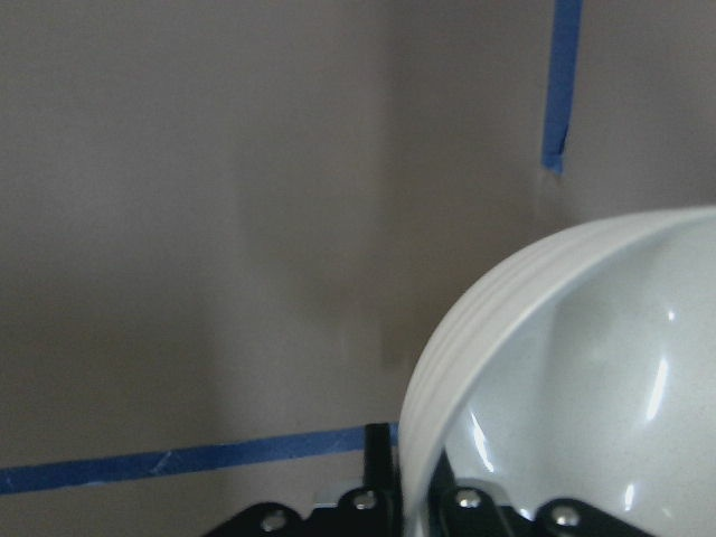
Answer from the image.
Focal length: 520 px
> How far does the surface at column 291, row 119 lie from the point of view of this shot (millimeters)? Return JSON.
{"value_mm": 160}
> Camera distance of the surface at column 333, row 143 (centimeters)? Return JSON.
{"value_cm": 16.4}
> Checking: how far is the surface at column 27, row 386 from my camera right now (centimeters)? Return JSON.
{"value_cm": 16.4}
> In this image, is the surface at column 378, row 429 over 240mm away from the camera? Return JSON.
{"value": false}
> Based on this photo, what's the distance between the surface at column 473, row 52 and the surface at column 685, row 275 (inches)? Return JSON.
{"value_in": 3.9}
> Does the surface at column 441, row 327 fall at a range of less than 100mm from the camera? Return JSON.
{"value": false}
